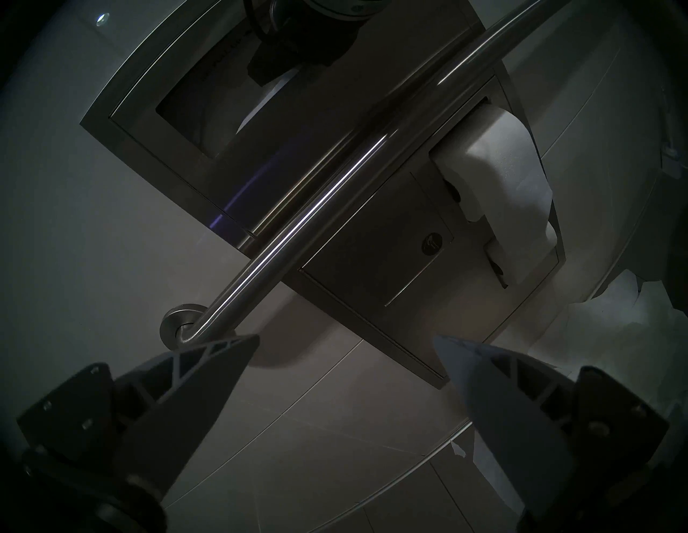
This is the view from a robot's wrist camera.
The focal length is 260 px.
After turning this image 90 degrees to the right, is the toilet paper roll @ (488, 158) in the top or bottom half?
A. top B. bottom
B. bottom

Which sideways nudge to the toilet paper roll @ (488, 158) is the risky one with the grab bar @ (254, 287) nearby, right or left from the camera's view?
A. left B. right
A. left

